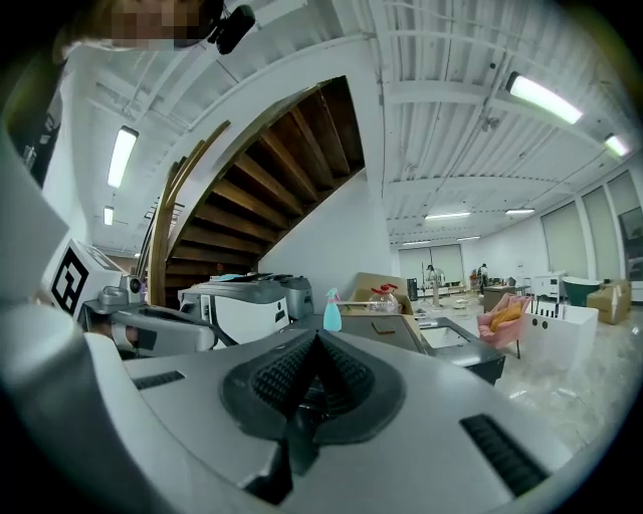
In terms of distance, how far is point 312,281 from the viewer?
2004 mm

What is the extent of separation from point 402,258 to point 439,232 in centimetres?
170.1

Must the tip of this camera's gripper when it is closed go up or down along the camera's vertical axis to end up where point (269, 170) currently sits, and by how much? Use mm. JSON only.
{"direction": "up", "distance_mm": 875}

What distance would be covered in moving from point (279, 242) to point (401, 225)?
13.314 feet

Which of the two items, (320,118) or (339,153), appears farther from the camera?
(339,153)

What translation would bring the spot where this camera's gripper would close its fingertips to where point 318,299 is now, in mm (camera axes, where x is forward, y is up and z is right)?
(1841, -557, -24)

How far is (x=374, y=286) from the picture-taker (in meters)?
1.702

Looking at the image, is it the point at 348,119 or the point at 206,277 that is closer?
the point at 348,119

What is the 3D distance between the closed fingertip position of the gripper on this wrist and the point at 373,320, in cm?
77.0

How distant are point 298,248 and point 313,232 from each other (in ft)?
1.022

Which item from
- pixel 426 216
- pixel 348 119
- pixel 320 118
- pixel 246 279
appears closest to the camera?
pixel 246 279

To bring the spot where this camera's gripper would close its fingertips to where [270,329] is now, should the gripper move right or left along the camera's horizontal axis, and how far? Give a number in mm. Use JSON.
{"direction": "left", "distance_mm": 291}

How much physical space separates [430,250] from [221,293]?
646.6 cm

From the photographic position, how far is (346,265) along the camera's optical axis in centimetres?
193.8

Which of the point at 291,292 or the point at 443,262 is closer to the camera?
the point at 291,292

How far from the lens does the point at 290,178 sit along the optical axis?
58.47 inches

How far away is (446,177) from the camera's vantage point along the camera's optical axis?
6.953 feet

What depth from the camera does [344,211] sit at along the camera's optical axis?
79.35 inches

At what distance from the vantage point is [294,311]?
4.643 ft

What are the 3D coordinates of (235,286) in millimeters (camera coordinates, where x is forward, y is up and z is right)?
(802, -193, -502)

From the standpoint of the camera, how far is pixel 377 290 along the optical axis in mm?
1106

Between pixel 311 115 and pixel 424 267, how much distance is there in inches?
239.51

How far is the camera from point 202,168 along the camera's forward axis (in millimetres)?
1026

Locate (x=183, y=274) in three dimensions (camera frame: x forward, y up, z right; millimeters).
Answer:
(1493, -262, -1736)

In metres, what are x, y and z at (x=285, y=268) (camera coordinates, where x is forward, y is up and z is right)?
(2.132, -0.213, -0.513)

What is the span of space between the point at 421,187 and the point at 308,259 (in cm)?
244.3

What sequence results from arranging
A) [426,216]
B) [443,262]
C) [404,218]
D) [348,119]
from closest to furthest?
[348,119]
[426,216]
[404,218]
[443,262]
